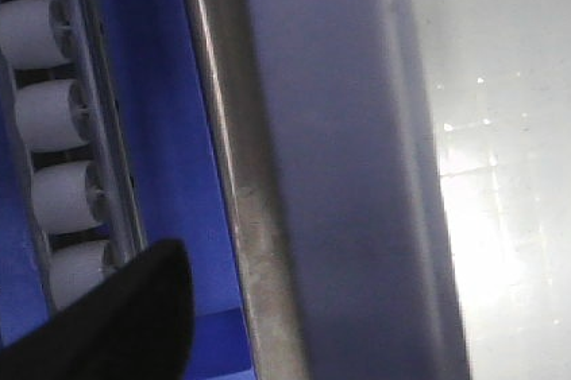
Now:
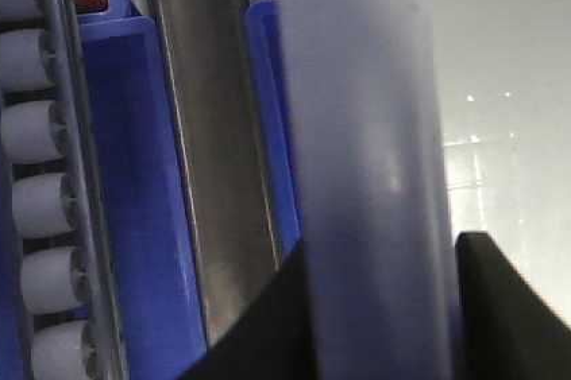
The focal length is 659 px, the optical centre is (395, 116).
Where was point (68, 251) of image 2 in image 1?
[81, 166]
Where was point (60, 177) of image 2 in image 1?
[68, 85]
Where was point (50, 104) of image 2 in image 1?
[51, 0]
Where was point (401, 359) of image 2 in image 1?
moved
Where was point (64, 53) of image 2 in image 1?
out of view
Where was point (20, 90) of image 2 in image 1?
out of view
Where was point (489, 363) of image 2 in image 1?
on the gripper
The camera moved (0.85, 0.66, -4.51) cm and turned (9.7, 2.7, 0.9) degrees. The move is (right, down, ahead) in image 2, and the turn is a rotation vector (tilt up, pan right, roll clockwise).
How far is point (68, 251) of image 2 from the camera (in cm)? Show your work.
In image 1: (81, 166)
Lens distortion: small
Corrected for the turn = (81, 166) rotated by (-9.7, -2.7, -0.9) degrees = (34, 289)
Parallax in y = 289 - 251 = 38 px
Pixels from centre = 289 - 116 = 173 px
Depth = (focal length · move down - pixels from centre · move ahead) / parallax = (659 · 0.66 - 173 · (-4.51)) / 38 = (434.94 - (-780.23)) / 38 = 1215.17 / 38 = 32.0 cm
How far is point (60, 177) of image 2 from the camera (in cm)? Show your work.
In image 1: (68, 85)
Lens distortion: small
Corrected for the turn = (68, 85) rotated by (-9.7, -2.7, -0.9) degrees = (26, 203)
Parallax in x = 26 - 60 = -34 px
Pixels from centre = 26 - 395 = -369 px
Depth = (focal length · move right - pixels from centre · move ahead) / parallax = (659 · 0.85 - (-369) · (-4.51)) / (-34) = (560.15 - 1664.19) / (-34) = -1104.04 / (-34) = 32.5 cm
